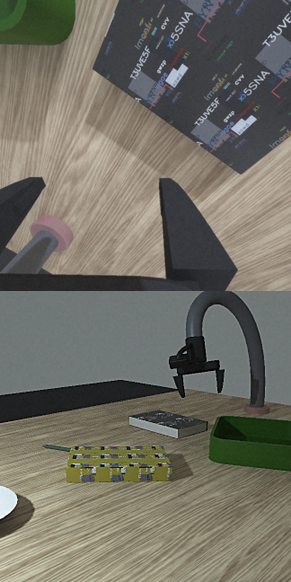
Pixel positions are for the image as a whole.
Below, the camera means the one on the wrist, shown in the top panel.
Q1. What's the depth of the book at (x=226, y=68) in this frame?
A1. About 125 mm

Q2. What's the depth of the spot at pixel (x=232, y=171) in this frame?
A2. About 189 mm

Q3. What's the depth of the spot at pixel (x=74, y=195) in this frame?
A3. About 273 mm

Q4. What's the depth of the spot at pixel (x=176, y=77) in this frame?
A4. About 137 mm

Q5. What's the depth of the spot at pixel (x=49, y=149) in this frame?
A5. About 242 mm

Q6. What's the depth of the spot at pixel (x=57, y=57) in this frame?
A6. About 182 mm

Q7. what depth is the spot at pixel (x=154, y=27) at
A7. About 126 mm

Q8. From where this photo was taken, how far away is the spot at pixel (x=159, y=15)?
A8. About 122 mm

